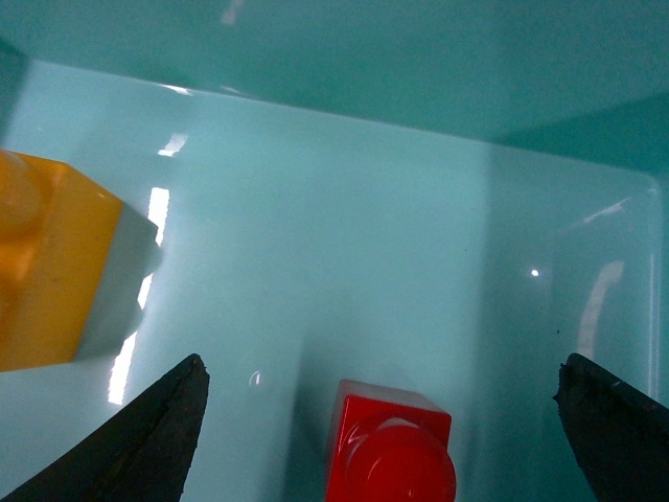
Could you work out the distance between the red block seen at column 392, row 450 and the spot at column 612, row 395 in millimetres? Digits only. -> 48
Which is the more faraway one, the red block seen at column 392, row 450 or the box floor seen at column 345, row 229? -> box floor
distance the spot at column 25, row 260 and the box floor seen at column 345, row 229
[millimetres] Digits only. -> 102
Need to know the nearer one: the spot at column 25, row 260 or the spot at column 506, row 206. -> spot at column 25, row 260
